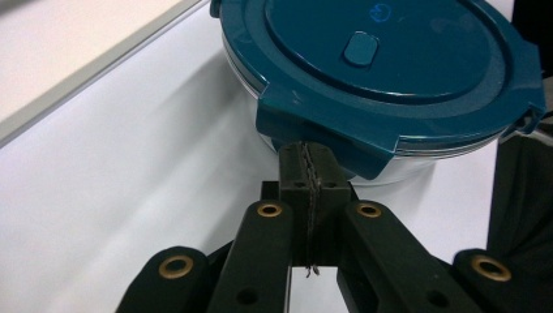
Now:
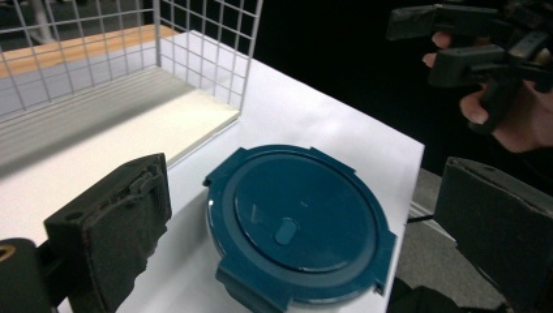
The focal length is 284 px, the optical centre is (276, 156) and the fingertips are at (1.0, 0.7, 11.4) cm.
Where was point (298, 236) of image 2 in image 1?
[381, 54]
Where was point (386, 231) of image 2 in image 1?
[520, 41]
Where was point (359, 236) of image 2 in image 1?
[478, 51]
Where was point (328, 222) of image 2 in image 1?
[423, 34]
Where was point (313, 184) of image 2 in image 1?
out of view
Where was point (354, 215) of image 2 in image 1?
[461, 27]
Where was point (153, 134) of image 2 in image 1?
out of view
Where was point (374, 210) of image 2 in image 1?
[492, 18]
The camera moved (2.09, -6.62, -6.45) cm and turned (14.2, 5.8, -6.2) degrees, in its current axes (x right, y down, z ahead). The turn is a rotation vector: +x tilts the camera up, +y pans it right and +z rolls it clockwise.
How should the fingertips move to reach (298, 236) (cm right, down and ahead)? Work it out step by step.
In image 1: (381, 54)
Lens distortion: small
Without the rotation = (381, 54) rotated by (-14.2, -5.8, 6.2) degrees = (351, 140)
Disparity in y = 140 - 236 = -96 px
Pixels from centre = 140 - 156 = -16 px
Depth = (focal length · move down - pixels from centre · move ahead) / disparity = (284 · (-6.62) - (-16) · (-6.45)) / (-96) = (-1880.08 - 103.2) / (-96) = -1983.28 / (-96) = 20.7 cm
Right of the camera = (x - centre x) · depth / focal length = (298 - 276) · 20.7 / 284 = 1.6 cm
Down from the camera = (y - centre y) · depth / focal length = (236 - 156) · 20.7 / 284 = 5.8 cm
Offset = (right, down, depth) - fingertips = (1.6, 5.8, 20.7) - (1.0, 0.7, 11.4) = (0.6, 5.1, 9.3) cm
Between the fingers? no
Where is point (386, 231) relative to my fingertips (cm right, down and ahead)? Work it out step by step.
In image 1: (520, 41)
Lens distortion: small
Without the rotation = (520, 41) rotated by (-14.2, -5.8, 6.2) degrees = (469, 144)
Disparity in y = 144 - 231 = -87 px
Pixels from centre = 144 - 156 = -12 px
Depth = (focal length · move down - pixels from centre · move ahead) / disparity = (284 · (-6.62) - (-12) · (-6.45)) / (-87) = (-1880.08 - 77.4) / (-87) = -1957.48 / (-87) = 22.5 cm
Right of the camera = (x - centre x) · depth / focal length = (386 - 276) · 22.5 / 284 = 8.7 cm
Down from the camera = (y - centre y) · depth / focal length = (231 - 156) · 22.5 / 284 = 5.9 cm
Offset = (right, down, depth) - fingertips = (8.7, 5.9, 22.5) - (1.0, 0.7, 11.4) = (7.7, 5.2, 11.1) cm
Between the fingers? no
